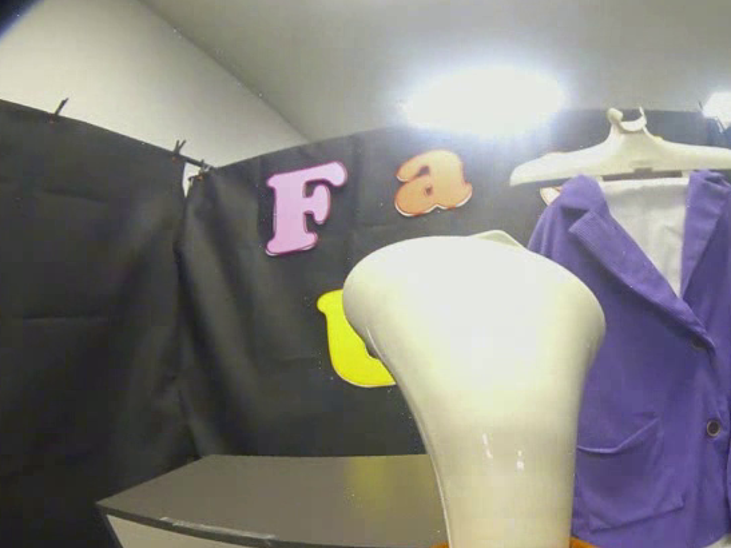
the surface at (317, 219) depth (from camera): 4.4 ft
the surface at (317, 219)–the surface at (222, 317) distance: 1.4 ft
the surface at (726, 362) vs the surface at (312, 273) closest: The surface at (726, 362)
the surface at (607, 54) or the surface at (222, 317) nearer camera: The surface at (222, 317)
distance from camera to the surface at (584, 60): 7.3 ft
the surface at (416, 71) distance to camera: 8.5 ft
